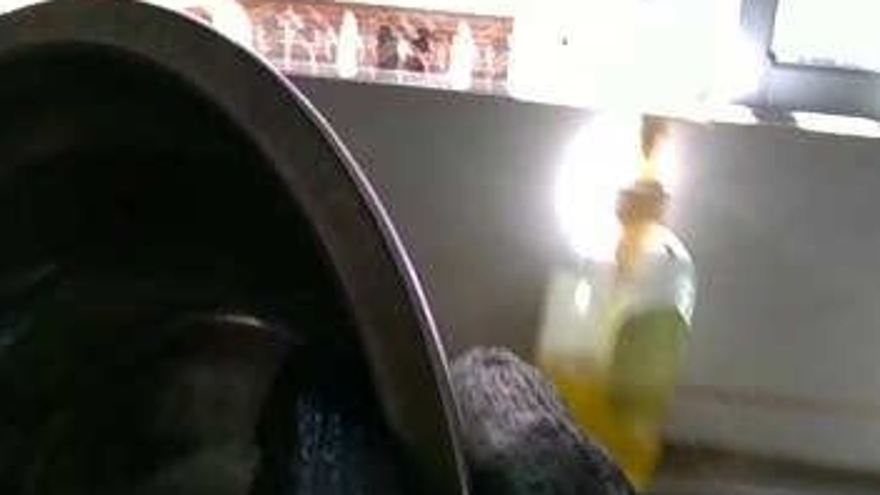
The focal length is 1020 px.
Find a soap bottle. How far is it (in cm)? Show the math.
Pixel: (618, 311)
Edge pixels: (552, 282), (691, 312)
Size in the image = √((691 − 552)² + (312 − 282)²) = 142 px
Physical size ≈ 6.9 cm
Distance = focal length × physical size ÷ size in the image = 1020 × 6.9 ÷ 142 = 49.6 cm
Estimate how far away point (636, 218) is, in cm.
50.9
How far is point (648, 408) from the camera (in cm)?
51.2
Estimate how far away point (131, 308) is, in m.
0.153
